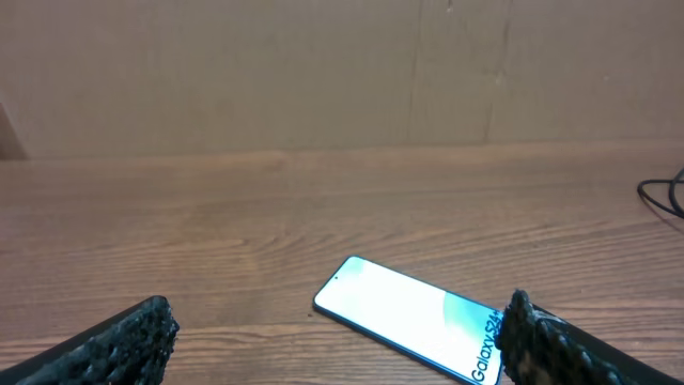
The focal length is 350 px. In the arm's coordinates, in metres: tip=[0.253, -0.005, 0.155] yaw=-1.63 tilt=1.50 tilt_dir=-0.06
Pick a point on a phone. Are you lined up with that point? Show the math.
Phone: pixel (417, 317)
Spot straight below the gripper: below the image
Error right in the image: about 0.064 m
Error up in the image: about 0.135 m
Image right, in the arm's axes = (cos(yaw), sin(yaw)) = (cos(-1.63), sin(-1.63)) = (-0.059, -0.998)
Image up, in the arm's axes = (-sin(yaw), cos(yaw)) = (0.998, -0.059)
Move = error right * image right + error up * image up = 0.064 * (-0.059, -0.998) + 0.135 * (0.998, -0.059) = (0.131, -0.072) m
New position = tip + move = (0.253, -0.005) + (0.131, -0.072) = (0.384, -0.077) m
Distance to move = sqrt(0.131^2 + (-0.072)^2) = 0.149 m
Lined up (within 0.02 m)? 0.149 >= 0.02, so no
